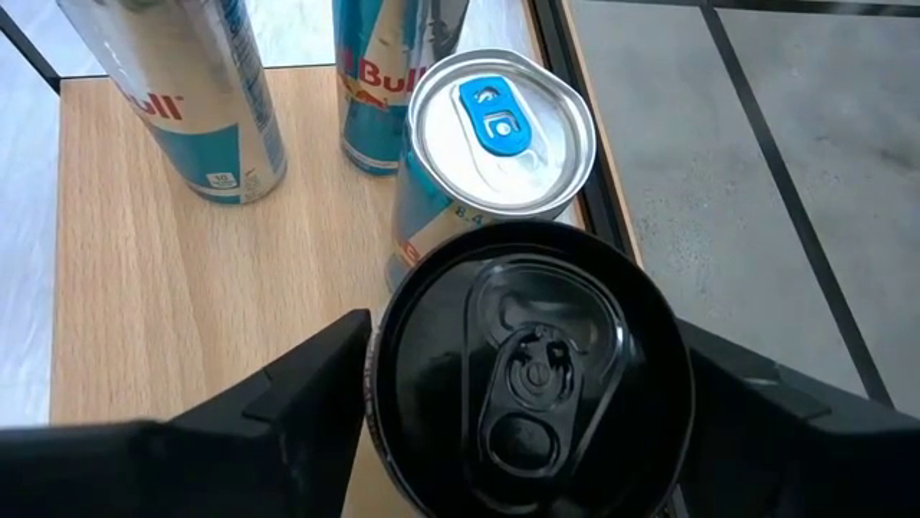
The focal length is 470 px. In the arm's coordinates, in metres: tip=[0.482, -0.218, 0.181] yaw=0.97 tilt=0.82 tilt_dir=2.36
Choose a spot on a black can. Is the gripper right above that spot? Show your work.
Black can: pixel (525, 359)
Going straight down, the gripper lands at: (503, 339)
Error right in the image ≈ -0.004 m
Error up in the image ≈ -0.011 m
Image right, in the arm's axes = (cos(yaw), sin(yaw)) = (cos(0.97), sin(0.97)) = (0.565, 0.825)
Image up, in the arm's axes = (-sin(yaw), cos(yaw)) = (-0.825, 0.565)
Move = error right × image right + error up × image up = -0.004 × (0.565, 0.825) + (-0.011) × (-0.825, 0.565) = (0.007, -0.010) m
Goal = tip + move = (0.482, -0.218) + (0.007, -0.010) = (0.489, -0.228) m
Distance to move = √(0.007² + (-0.010)²) = 0.012 m
Lined up (within 0.02 m)? 0.012 < 0.02, so yes
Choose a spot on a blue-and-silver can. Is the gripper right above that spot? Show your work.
Blue-and-silver can: pixel (495, 123)
Going straight down, the gripper lands at: (503, 339)
Error right in the image ≈ -0.003 m
Error up in the image ≈ 0.057 m
Image right, in the arm's axes = (cos(yaw), sin(yaw)) = (cos(0.97), sin(0.97)) = (0.565, 0.825)
Image up, in the arm's axes = (-sin(yaw), cos(yaw)) = (-0.825, 0.565)
Move = error right × image right + error up × image up = -0.003 × (0.565, 0.825) + 0.057 × (-0.825, 0.565) = (-0.049, 0.030) m
Goal = tip + move = (0.482, -0.218) + (-0.049, 0.030) = (0.433, -0.188) m
Distance to move = √((-0.049)² + 0.030²) = 0.057 m
Lined up (within 0.02 m)? 0.057 ≥ 0.02, so no
